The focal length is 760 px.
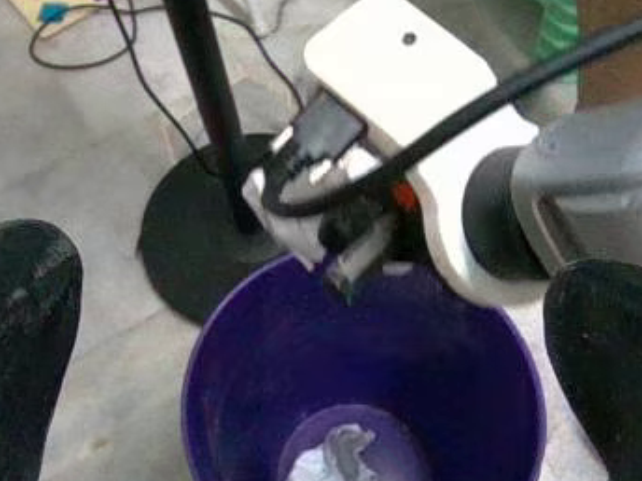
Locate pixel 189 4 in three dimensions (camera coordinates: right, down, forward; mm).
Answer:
(-114, -205, 649)

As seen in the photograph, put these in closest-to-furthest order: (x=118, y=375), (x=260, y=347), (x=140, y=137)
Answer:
(x=260, y=347) < (x=118, y=375) < (x=140, y=137)

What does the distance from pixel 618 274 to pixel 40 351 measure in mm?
69

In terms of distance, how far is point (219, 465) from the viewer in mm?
612

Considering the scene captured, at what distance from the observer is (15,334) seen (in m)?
0.07

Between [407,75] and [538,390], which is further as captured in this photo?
[538,390]

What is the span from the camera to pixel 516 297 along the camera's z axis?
0.26 metres

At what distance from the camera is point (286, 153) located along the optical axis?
0.798 ft

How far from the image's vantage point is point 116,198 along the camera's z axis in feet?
3.27

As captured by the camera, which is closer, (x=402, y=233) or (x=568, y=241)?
(x=568, y=241)

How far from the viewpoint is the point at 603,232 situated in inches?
8.00

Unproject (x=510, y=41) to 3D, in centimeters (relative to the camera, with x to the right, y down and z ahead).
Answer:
(27.2, -28.7, 111.2)

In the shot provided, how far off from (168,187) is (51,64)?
12.64 inches

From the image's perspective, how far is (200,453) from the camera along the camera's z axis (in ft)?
1.86

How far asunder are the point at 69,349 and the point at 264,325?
566 mm

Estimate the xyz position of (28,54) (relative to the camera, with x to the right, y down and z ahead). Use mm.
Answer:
(-445, -283, 1125)

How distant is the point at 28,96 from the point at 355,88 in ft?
3.19

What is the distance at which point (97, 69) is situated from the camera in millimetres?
1106

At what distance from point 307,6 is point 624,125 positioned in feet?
3.30

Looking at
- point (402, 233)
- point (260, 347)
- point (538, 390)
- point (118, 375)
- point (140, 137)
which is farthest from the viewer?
point (140, 137)

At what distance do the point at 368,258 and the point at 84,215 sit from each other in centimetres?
79.4

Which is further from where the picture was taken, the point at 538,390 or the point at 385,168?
the point at 538,390

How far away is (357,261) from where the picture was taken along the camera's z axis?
0.869 feet
